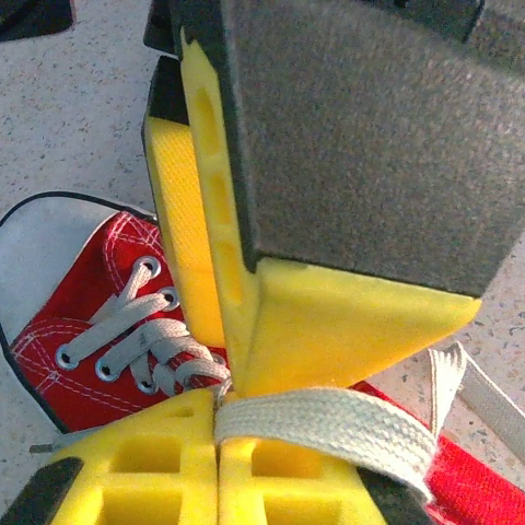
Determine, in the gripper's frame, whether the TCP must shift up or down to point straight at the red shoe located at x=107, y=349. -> down
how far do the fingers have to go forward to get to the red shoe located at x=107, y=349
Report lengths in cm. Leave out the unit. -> 5.2
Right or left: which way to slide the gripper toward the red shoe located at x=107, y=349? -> left
